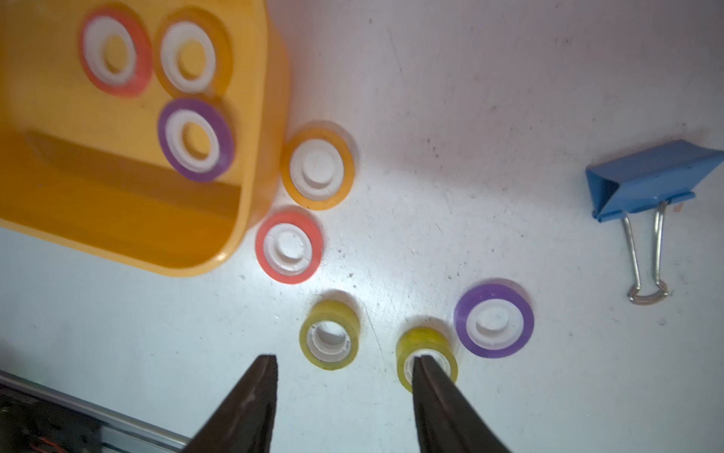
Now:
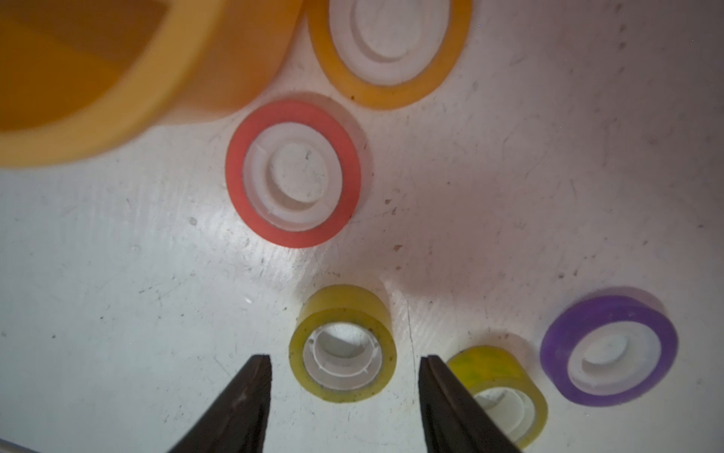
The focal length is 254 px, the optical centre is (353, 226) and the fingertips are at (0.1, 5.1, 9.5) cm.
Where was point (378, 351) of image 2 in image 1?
[348, 336]
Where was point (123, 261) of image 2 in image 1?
[210, 304]
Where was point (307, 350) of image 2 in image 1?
[309, 341]
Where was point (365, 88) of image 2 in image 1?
[313, 201]
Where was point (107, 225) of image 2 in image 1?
[201, 286]
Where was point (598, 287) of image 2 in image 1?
[475, 280]
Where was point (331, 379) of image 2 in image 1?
[326, 356]
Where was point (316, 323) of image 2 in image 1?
[311, 324]
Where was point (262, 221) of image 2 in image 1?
[276, 272]
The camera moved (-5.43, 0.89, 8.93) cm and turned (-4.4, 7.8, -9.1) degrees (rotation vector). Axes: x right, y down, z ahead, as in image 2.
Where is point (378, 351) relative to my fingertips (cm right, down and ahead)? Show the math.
Same point in image 1: (348, 336)
Lens distortion: small
With the camera's turn undone = (348, 336) rotated by (4.4, -7.8, 9.1) degrees = (298, 310)
Disparity in x = 298 - 378 = -80 px
Pixels from centre = 298 - 353 = -55 px
Depth = (focal length * move right - pixels from centre * move ahead) / disparity = (254 * (-5.43) - (-55) * 8.93) / (-80) = (-1379.22 - (-491.15)) / (-80) = -888.07 / (-80) = 11.1 cm
Right of the camera ~ 1.1 cm
Down from the camera ~ 5.1 cm
Offset = (right, down, depth) - fingertips = (1.1, 5.1, 11.1) - (0.1, 5.1, 9.5) = (1.0, 0.0, 1.6) cm
Is that point where the fingertips would close? maybe
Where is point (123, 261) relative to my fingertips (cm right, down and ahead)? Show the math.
Same point in image 1: (210, 304)
Lens distortion: small, but non-square pixels can throw off triangulation
Estimated depth ~ 12.3 cm
Right of the camera = (x - centre x) * depth / focal length = (123 - 353) * 12.3 / 254 = -11.1 cm
Down from the camera = (y - centre y) * depth / focal length = (261 - 226) * 12.3 / 254 = 1.7 cm
Offset = (right, down, depth) - fingertips = (-11.1, 1.7, 12.3) - (0.1, 5.1, 9.5) = (-11.2, -3.4, 2.8) cm
Is that point where the fingertips would close? no
